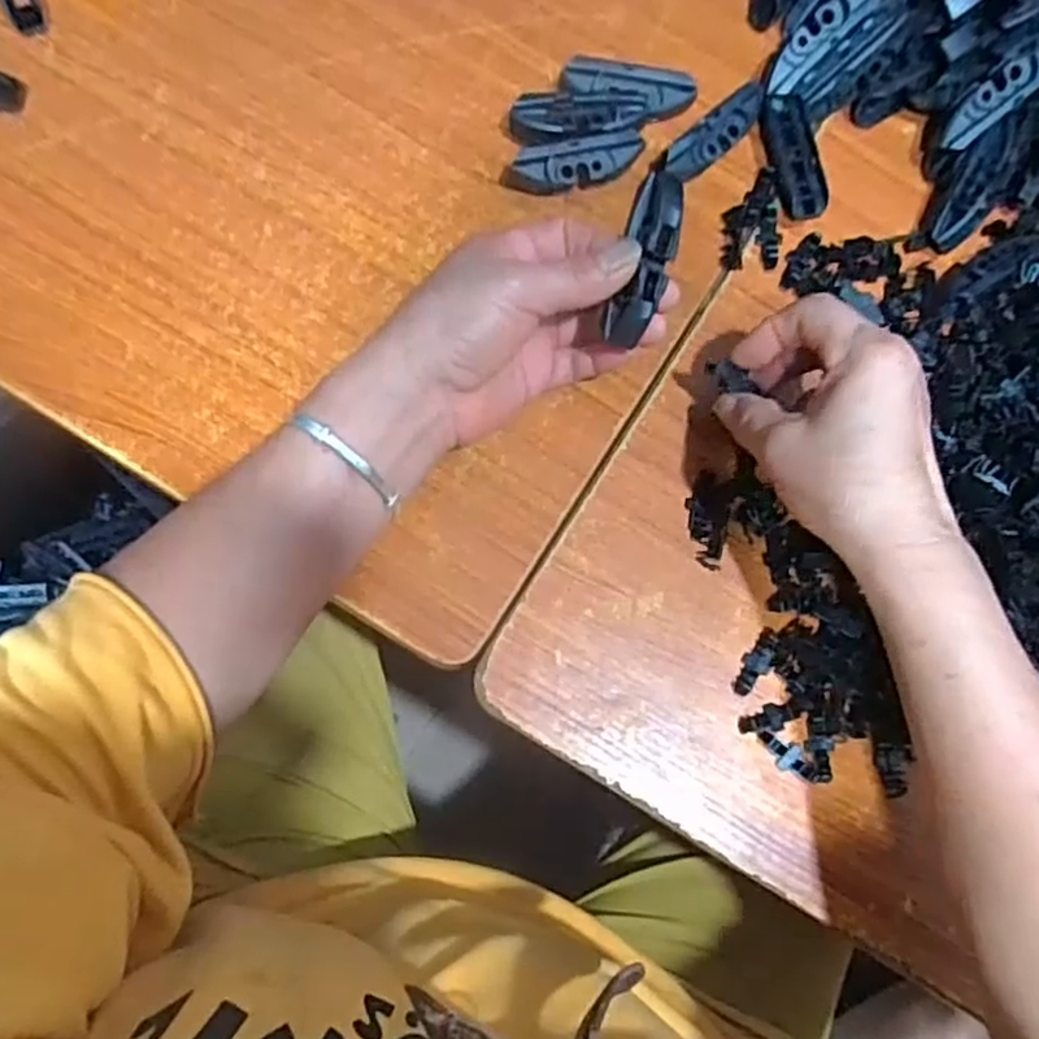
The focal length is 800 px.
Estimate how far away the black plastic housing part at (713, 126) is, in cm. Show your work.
Edge pixels: (665, 169), (762, 86)
Physical span ~ 6.9 cm
Span in the image = sqrt((762 - 665)**2 + (169 - 86)**2) = 128 px
Distance = focal length * physical span / span in the image = 800 * 6.9 / 128 = 43.1 cm
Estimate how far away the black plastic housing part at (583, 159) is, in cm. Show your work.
Edge pixels: (505, 177), (643, 150)
Physical span ~ 7.4 cm
Span in the image = sqrt((643 - 505)**2 + (177 - 150)**2) = 141 px
Distance = focal length * physical span / span in the image = 800 * 7.4 / 141 = 42.0 cm
